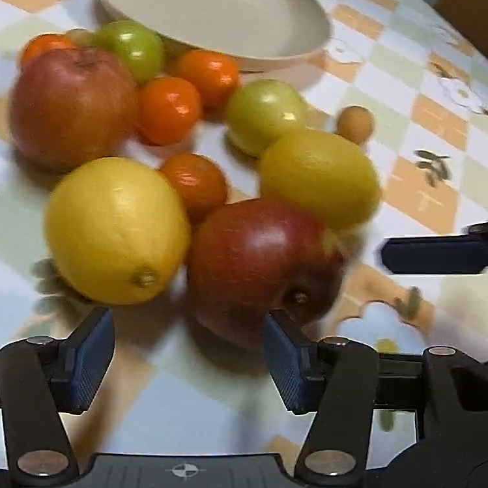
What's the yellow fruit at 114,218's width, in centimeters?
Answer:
around 5.3cm
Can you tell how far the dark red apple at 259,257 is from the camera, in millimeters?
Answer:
around 174mm
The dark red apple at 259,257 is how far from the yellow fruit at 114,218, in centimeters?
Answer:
around 5.4cm
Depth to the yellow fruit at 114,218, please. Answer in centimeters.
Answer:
around 16.9cm
